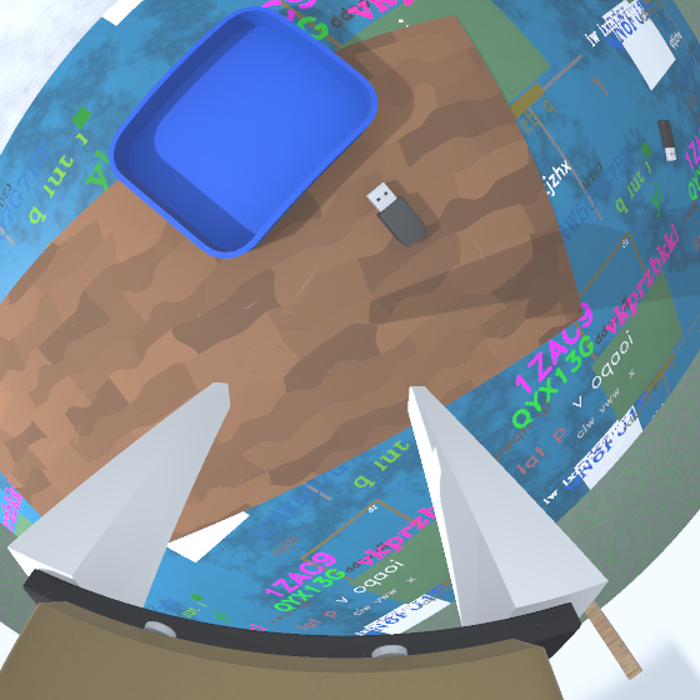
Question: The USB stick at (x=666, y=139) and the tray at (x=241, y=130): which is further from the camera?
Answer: The USB stick

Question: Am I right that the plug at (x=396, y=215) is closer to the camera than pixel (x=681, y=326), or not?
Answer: Yes

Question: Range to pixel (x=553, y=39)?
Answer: 16.2 cm

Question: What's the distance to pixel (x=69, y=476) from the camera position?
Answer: 21.9 cm

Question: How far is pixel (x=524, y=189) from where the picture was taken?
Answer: 19.8 cm

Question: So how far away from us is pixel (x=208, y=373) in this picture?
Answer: 20.9 cm

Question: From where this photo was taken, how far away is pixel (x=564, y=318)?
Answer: 23.3 cm

